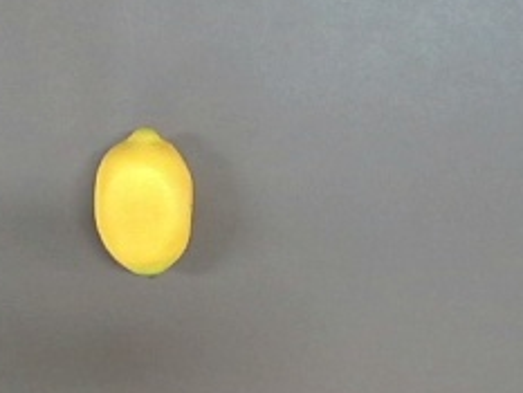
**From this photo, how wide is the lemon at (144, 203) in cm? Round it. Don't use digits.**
six centimetres

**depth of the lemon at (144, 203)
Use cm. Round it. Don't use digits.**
fifty-two centimetres

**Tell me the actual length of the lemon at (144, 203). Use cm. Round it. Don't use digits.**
nine centimetres

